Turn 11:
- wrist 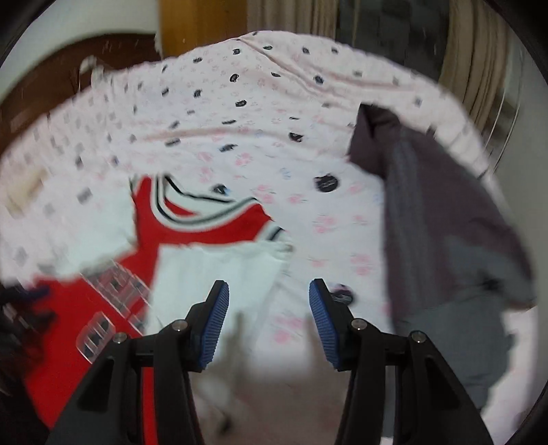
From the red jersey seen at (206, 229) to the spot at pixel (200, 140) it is 223 millimeters.
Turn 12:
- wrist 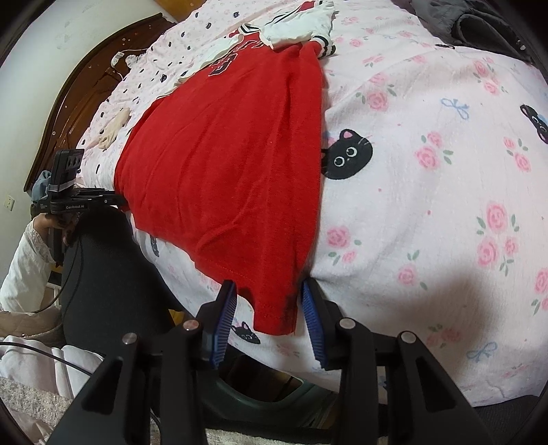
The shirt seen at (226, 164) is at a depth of 130 millimeters.
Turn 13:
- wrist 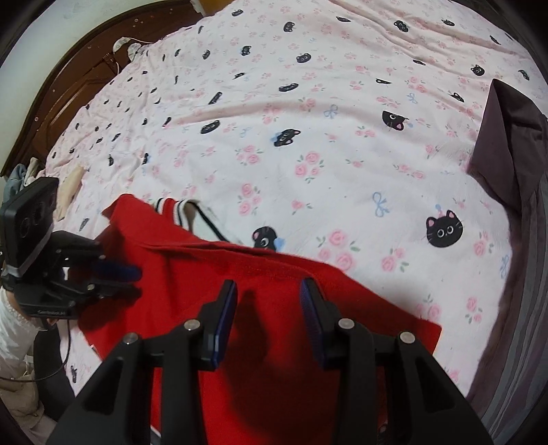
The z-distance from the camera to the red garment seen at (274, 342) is 117 millimeters.
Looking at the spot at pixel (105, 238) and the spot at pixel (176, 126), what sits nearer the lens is the spot at pixel (105, 238).
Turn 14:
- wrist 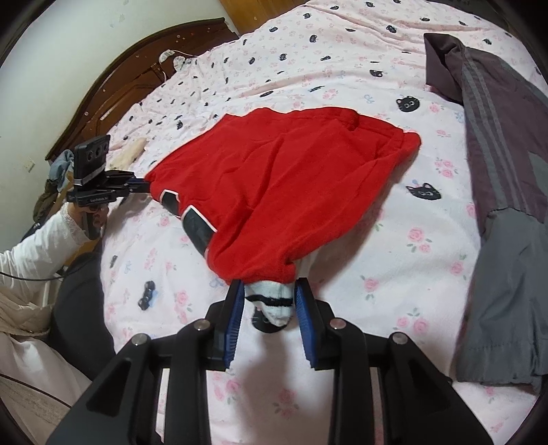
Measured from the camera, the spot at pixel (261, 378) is 115 millimeters away.
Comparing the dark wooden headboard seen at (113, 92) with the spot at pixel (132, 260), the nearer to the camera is the spot at pixel (132, 260).
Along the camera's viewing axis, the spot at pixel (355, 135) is 184 millimeters out.
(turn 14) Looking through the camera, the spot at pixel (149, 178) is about 300 millimeters away.
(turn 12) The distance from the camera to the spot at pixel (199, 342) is 71 millimeters.
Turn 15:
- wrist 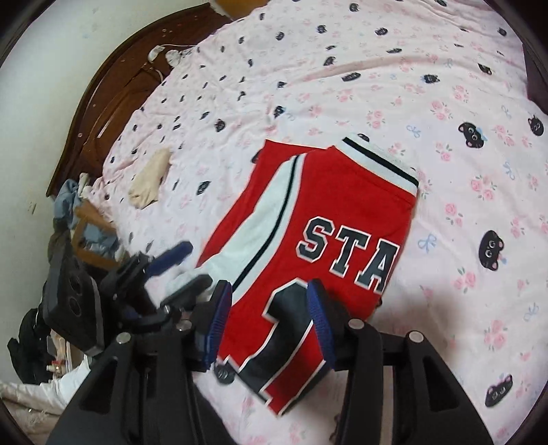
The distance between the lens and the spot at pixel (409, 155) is 168 millimeters.
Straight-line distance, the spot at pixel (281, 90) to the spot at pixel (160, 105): 722 millimeters.
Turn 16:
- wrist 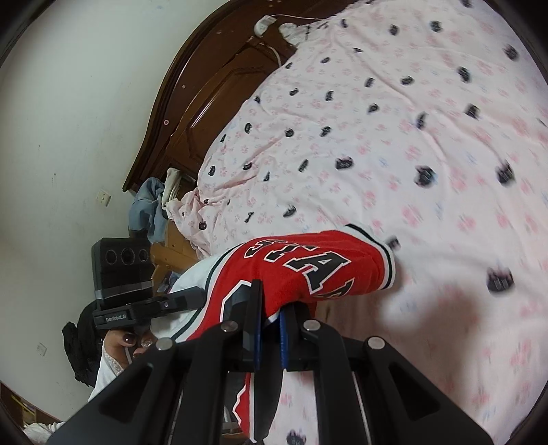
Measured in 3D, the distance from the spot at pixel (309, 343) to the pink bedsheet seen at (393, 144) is 315 millimeters.
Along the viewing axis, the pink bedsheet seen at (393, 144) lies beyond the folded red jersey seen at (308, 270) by 159 millimeters.
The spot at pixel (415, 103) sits 255 millimeters from the camera.
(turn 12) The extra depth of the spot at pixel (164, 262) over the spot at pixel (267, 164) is 135 millimeters.
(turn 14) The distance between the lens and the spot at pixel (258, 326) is 138 millimeters.
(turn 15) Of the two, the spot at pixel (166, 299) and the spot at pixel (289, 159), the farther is the spot at pixel (289, 159).
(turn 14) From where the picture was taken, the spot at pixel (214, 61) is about 724 millimeters away.
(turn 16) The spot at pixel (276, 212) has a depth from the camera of 440 millimeters.
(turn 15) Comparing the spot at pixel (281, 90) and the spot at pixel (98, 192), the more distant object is the spot at pixel (98, 192).
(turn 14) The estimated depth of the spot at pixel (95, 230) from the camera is 308 millimeters.
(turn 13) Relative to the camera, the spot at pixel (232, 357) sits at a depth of 119 millimeters.
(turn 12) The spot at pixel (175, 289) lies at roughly 261 millimeters from the camera.
